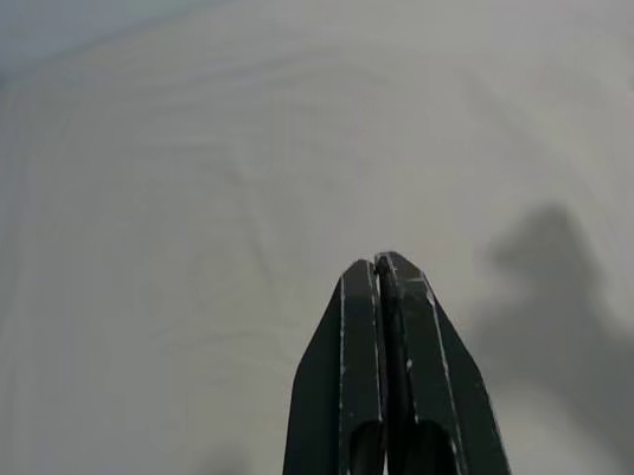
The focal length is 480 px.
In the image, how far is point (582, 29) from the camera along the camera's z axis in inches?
19.40

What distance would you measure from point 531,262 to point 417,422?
30.8cm

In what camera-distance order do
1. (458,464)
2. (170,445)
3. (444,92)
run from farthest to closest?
(444,92) > (170,445) > (458,464)

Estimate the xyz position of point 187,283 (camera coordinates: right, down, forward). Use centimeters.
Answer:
(-10.8, 3.9, 41.8)

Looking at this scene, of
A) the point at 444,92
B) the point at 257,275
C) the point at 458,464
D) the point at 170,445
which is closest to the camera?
the point at 458,464

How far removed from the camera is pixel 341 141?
1.567ft

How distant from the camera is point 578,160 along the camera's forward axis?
1.252 feet

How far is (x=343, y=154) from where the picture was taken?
465 mm

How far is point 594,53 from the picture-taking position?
18.10 inches

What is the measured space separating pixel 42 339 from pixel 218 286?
0.160 m

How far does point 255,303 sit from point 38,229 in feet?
0.943

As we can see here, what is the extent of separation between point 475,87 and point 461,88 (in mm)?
14

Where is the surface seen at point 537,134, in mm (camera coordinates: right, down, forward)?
(192, -90, 410)

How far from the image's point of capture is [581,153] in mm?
385

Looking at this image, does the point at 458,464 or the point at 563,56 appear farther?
the point at 563,56

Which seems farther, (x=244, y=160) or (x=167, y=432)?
(x=244, y=160)

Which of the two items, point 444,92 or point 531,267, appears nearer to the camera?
point 531,267

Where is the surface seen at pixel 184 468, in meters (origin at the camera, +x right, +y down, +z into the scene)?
(-0.085, 0.148, 0.321)

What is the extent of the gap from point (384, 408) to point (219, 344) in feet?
1.042

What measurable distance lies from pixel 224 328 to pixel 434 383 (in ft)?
1.071

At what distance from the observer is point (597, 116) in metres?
0.404

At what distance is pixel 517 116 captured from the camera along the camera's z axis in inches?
16.95

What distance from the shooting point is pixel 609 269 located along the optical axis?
32.0 cm
